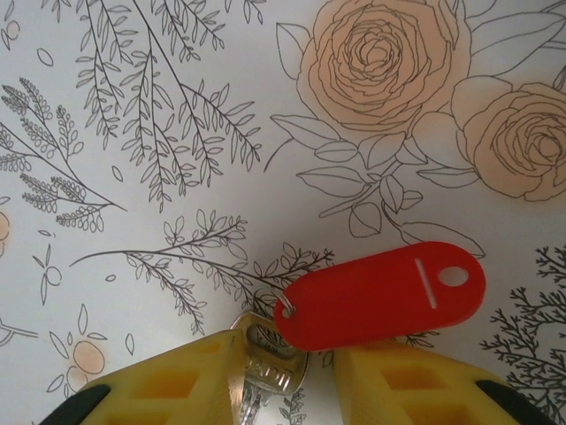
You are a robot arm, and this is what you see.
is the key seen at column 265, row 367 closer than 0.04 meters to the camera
no
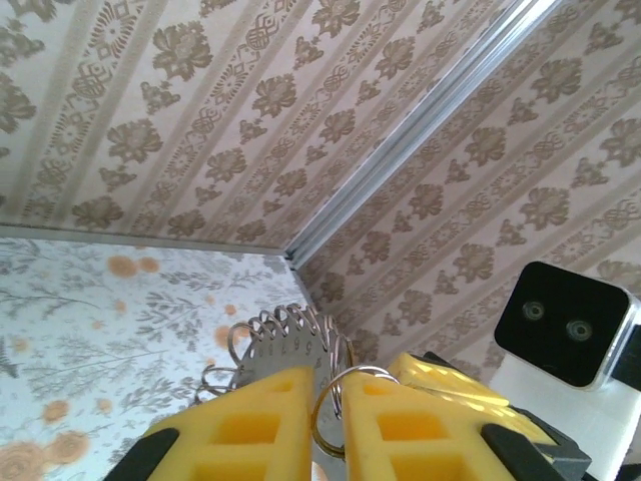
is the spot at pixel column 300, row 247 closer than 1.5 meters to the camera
yes
